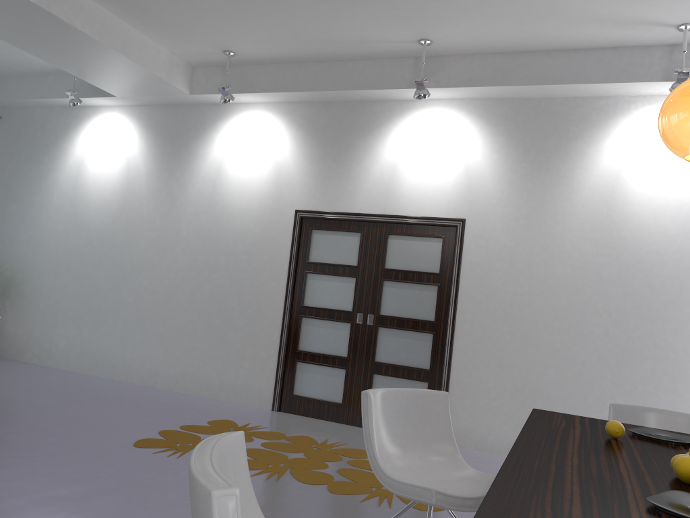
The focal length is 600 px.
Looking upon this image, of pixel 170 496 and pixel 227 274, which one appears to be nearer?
pixel 170 496

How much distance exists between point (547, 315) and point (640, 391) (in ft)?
3.06

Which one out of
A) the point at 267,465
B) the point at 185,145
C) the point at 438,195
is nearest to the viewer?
the point at 267,465

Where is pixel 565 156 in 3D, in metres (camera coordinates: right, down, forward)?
(1.94, -0.90, 5.27)

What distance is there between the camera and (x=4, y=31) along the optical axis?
17.2ft

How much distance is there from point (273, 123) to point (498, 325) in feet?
10.3

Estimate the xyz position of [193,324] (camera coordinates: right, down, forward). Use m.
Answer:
(-1.64, 0.71, 6.49)

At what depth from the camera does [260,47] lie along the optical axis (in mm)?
5728

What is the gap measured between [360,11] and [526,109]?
5.81 feet

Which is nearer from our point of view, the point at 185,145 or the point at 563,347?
the point at 563,347

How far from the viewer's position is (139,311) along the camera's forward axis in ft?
22.2

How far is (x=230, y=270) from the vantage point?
639 cm

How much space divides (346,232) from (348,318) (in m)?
0.85

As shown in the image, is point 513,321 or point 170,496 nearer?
point 170,496

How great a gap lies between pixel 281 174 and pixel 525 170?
2468 mm

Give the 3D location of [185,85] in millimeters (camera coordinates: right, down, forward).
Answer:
(-1701, -1845, 6379)

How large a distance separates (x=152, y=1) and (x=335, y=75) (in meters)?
1.77

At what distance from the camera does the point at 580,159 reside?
205 inches

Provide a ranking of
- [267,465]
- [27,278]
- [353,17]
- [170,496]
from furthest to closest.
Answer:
[27,278] > [353,17] > [267,465] > [170,496]

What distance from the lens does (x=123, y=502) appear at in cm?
317

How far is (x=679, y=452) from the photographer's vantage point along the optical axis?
217 centimetres

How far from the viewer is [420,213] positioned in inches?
224

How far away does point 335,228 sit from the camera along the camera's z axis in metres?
6.02
